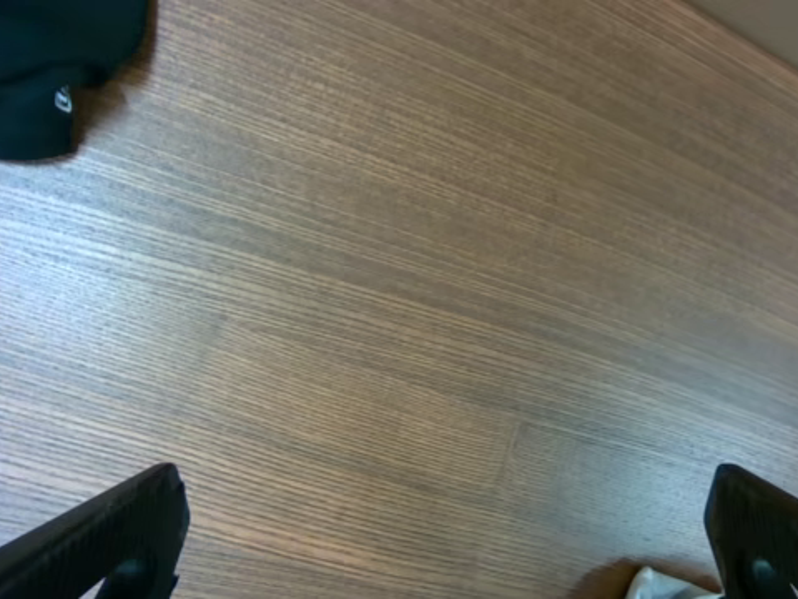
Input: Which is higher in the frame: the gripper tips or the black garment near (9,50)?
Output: the black garment near (9,50)
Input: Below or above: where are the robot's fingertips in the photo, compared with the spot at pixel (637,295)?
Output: below
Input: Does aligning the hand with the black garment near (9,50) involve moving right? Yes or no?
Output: no
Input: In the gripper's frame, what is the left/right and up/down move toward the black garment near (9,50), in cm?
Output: left 18.3 centimeters, up 6.8 centimeters
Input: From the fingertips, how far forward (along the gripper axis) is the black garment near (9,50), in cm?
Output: 17.3 centimeters
